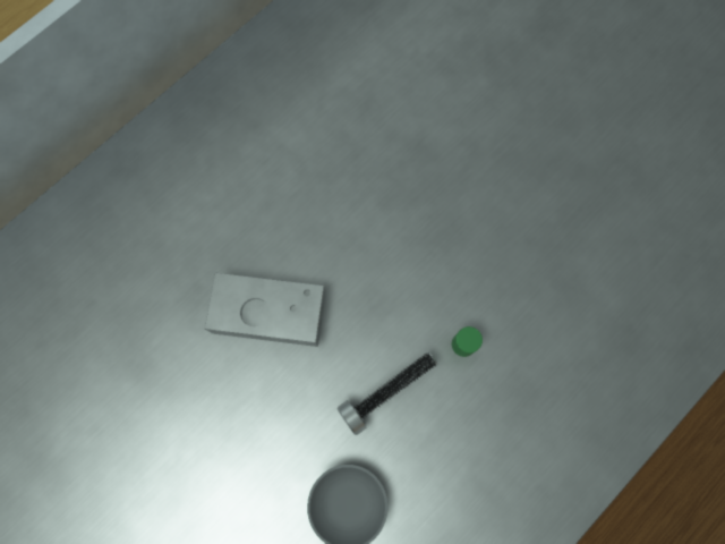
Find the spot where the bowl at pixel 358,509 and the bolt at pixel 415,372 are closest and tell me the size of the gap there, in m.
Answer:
Approximately 0.03 m
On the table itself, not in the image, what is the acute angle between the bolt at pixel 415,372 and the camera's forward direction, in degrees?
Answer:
Approximately 56 degrees
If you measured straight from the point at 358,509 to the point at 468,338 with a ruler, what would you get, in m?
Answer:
Approximately 0.22 m
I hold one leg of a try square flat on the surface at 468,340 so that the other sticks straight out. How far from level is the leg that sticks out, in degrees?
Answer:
Approximately 90 degrees
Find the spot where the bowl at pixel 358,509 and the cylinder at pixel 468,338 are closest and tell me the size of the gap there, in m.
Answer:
Approximately 0.16 m
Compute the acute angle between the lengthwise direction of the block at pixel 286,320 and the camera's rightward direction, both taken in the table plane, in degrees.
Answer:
Approximately 7 degrees
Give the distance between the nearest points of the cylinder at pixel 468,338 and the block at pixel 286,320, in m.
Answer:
Approximately 0.15 m
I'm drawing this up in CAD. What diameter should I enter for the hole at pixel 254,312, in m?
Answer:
Approximately 0.03 m
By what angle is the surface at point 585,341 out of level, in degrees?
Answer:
Approximately 0 degrees
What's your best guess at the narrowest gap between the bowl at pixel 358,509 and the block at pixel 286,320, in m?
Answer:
Approximately 0.13 m
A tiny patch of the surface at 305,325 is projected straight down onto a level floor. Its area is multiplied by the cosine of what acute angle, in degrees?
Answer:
Approximately 0 degrees
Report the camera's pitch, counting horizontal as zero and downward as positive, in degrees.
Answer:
Approximately 76 degrees
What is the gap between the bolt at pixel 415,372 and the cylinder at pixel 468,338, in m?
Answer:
Approximately 0.03 m
